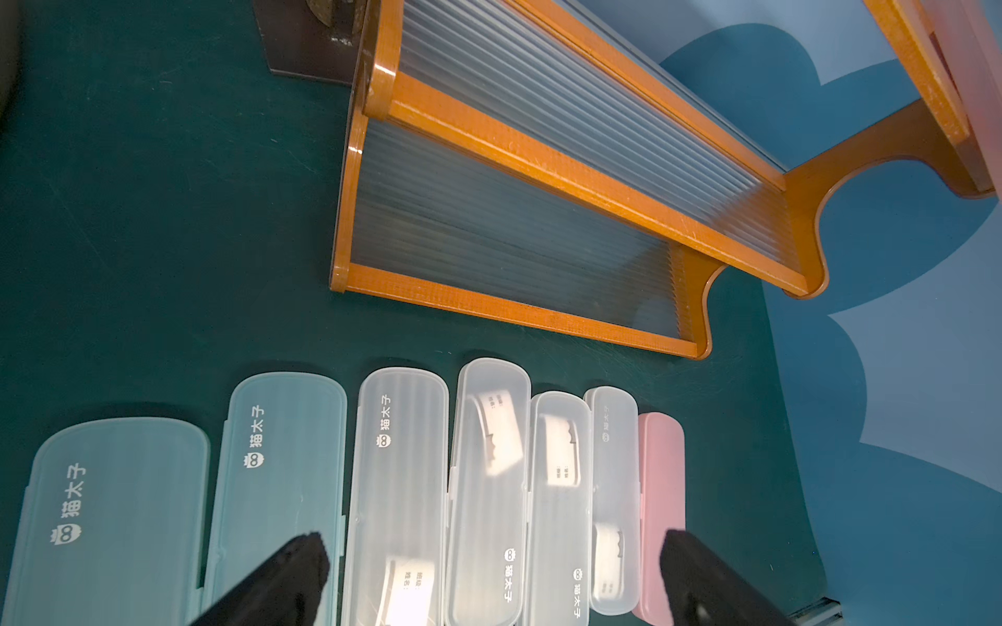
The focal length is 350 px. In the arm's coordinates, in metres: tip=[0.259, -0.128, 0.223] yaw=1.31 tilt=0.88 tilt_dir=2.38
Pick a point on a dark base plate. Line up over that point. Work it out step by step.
Dark base plate: at (303, 48)
Spot straight below the gripper: (363, 470)
Offset right in the image ≈ -0.081 m
Offset up in the image ≈ 0.335 m
Image right, in the arm's axes = (cos(yaw), sin(yaw)) = (cos(1.31), sin(1.31)) = (0.258, 0.966)
Image up, in the arm's axes = (-sin(yaw), cos(yaw)) = (-0.966, 0.258)
Move = offset right × image right + offset up × image up = -0.081 × (0.258, 0.966) + 0.335 × (-0.966, 0.258) = (-0.345, 0.008) m
New position = tip + move = (0.259, -0.128) + (-0.345, 0.008) = (-0.086, -0.120) m
Distance to move = √((-0.345)² + 0.008²) = 0.345 m
Lined up before moving (within 0.02 m)? 0.345 ≥ 0.02, so no
